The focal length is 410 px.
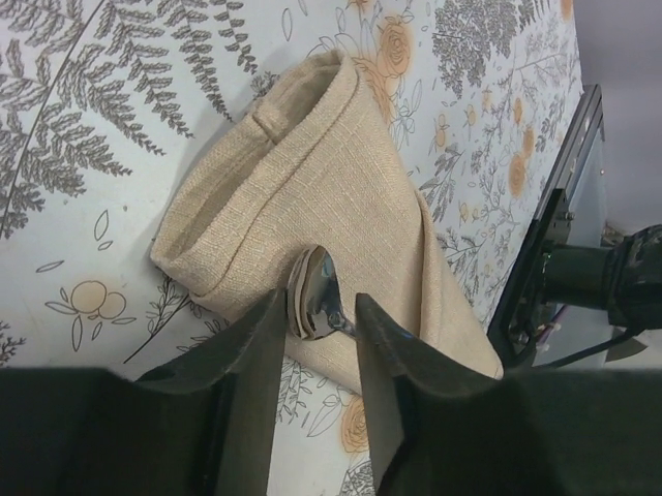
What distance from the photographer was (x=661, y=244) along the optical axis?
0.338m

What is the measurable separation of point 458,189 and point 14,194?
25.5cm

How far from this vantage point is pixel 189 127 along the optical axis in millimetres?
140

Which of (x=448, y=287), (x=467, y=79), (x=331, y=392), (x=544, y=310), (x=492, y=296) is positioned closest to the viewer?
(x=331, y=392)

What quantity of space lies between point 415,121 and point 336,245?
112 millimetres

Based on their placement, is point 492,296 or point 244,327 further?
point 492,296

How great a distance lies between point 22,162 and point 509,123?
1.130 feet

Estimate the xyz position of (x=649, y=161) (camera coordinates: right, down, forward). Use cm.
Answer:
(46.8, -12.9, 57.5)

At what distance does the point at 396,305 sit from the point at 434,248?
0.036m

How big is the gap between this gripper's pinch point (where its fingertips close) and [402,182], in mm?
72

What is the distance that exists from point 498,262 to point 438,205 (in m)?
0.121

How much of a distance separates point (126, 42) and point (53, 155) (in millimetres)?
41

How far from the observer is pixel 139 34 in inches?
4.93

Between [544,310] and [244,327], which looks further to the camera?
[544,310]

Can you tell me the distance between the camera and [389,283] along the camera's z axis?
201 millimetres

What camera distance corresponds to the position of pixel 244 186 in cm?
13.2

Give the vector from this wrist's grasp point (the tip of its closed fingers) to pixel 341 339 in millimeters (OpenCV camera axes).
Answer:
(10, 23, 41)

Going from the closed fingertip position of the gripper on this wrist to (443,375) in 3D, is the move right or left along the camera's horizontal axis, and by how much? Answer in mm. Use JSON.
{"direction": "right", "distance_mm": 24}

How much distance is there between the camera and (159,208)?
0.443 ft

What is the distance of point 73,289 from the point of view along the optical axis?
11.9cm

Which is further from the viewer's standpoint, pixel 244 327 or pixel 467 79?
pixel 467 79

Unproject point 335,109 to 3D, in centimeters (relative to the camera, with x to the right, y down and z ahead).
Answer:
(0.5, -5.1, 14.5)

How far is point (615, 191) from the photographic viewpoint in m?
0.635

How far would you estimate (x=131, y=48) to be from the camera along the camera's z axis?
4.88 inches

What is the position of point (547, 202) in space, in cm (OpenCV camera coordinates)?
(24.1, -5.3, 43.2)

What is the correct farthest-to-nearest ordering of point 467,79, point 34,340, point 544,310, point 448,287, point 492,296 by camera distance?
1. point 544,310
2. point 492,296
3. point 467,79
4. point 448,287
5. point 34,340

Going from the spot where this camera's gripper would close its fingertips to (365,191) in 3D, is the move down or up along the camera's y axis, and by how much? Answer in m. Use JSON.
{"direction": "up", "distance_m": 0.043}
